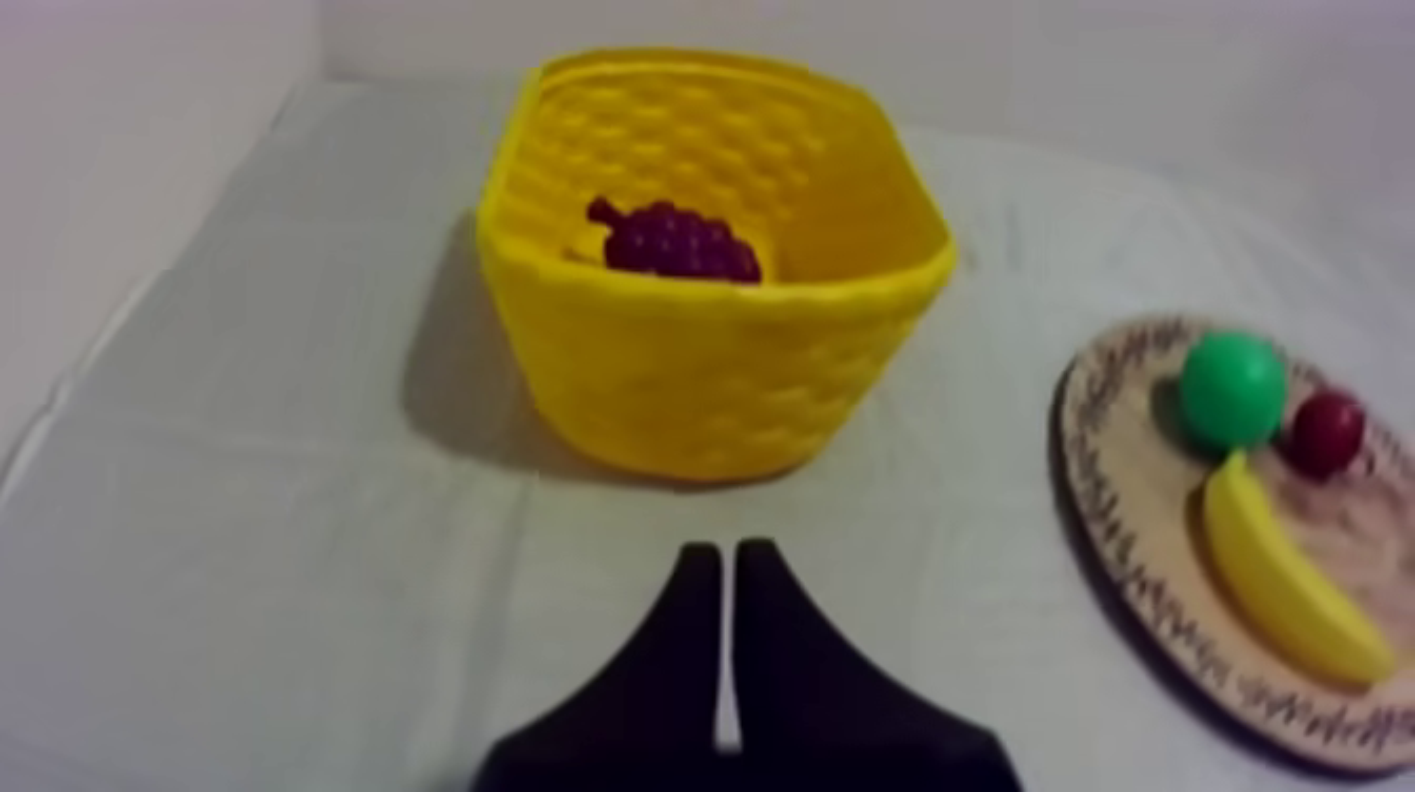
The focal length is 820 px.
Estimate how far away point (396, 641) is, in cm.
28.6
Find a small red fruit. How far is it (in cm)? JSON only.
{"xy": [1323, 434], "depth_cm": 38.5}
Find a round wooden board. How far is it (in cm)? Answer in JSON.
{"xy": [1131, 477], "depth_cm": 38.3}
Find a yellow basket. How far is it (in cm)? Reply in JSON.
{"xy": [700, 378], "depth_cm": 30.2}
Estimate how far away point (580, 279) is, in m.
0.272
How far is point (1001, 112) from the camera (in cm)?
65.5
